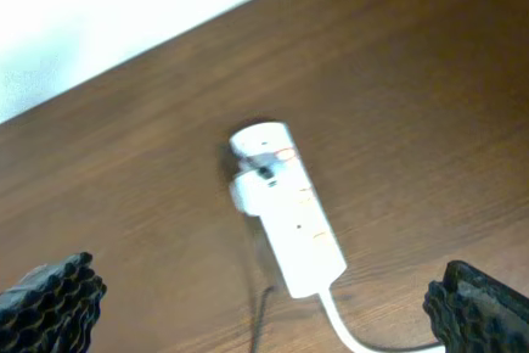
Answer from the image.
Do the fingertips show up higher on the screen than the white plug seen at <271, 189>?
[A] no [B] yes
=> [A]
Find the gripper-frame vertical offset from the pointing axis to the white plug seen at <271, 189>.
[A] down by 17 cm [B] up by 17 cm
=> [A]
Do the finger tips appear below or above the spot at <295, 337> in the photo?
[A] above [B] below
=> [A]
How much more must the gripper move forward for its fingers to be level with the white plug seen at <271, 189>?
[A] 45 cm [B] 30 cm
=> [B]
